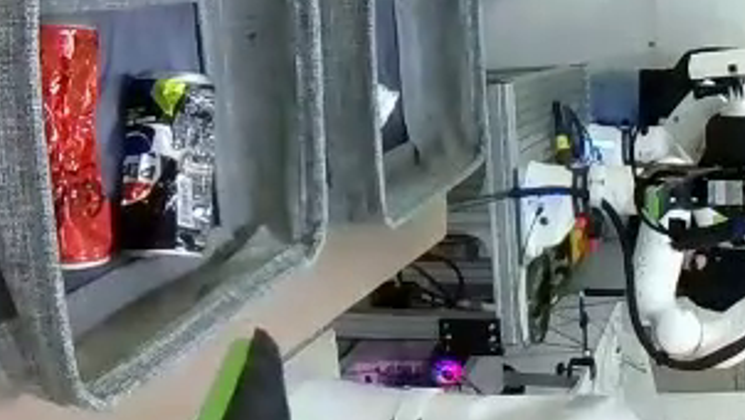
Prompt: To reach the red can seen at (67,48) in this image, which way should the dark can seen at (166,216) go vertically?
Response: Up

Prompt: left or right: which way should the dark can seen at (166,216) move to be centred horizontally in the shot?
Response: Right

